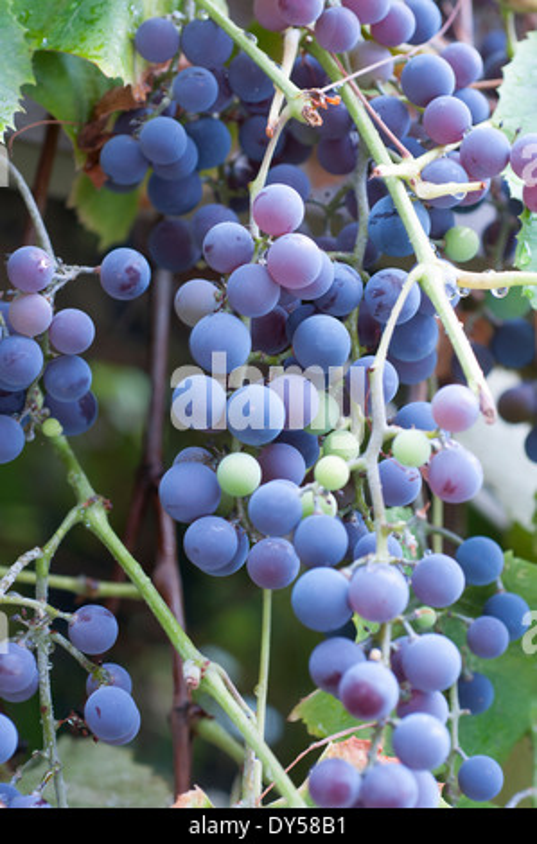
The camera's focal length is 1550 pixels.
Operator: At what distance from the camera does the spot at column 264, row 221 appear (metres)?
Robot: 0.383
Operator: At what distance from the camera does the purple grape at pixel column 189, row 492 appear (metres)?
Robot: 0.371
Operator: At what distance from the camera does the grape leaf at pixel column 103, row 778 appear (metres)?
Robot: 0.542
Operator: At what distance from the camera does the green vine stem at pixel column 173, row 624 appear (metres)?
Robot: 0.389
Operator: At what distance from the camera does the spot at column 331, row 417 appear (metres)?
Robot: 0.382
Operator: At what distance from the camera does the spot at column 194, row 388 appear (metres)?
Robot: 0.369
Operator: Could you estimate how far the spot at column 360, row 324 is from the camera (metres)?
Robot: 0.423
